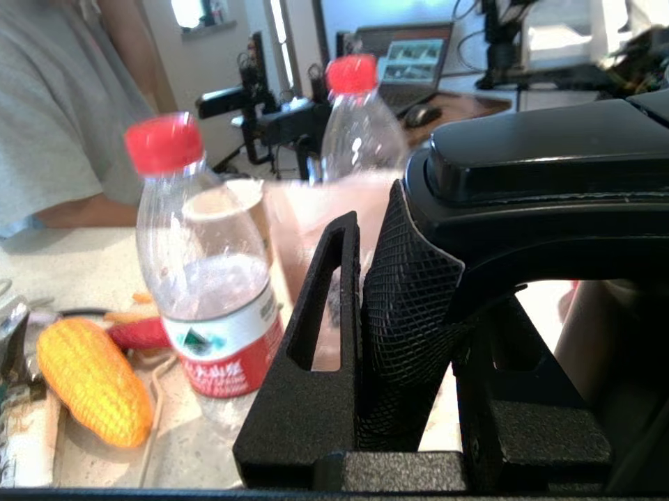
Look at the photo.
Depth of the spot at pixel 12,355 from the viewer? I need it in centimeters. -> The spot at pixel 12,355 sits about 37.6cm away.
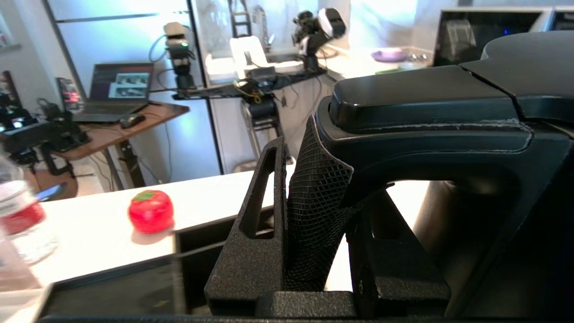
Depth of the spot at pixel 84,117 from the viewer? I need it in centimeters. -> The spot at pixel 84,117 sits about 118.7cm away.
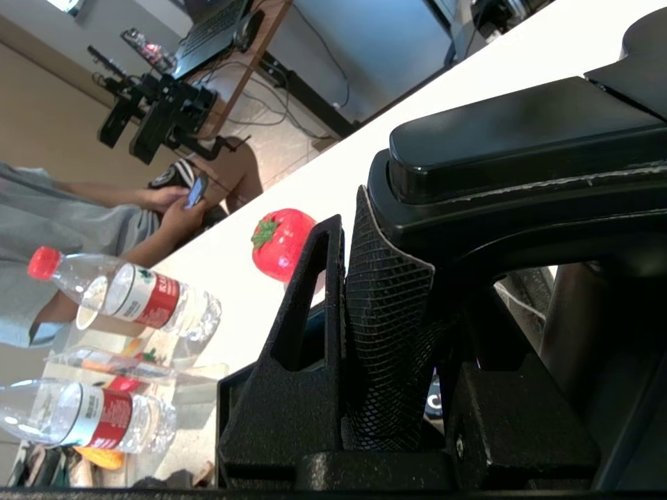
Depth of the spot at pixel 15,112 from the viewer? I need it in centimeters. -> The spot at pixel 15,112 sits about 234.6cm away.
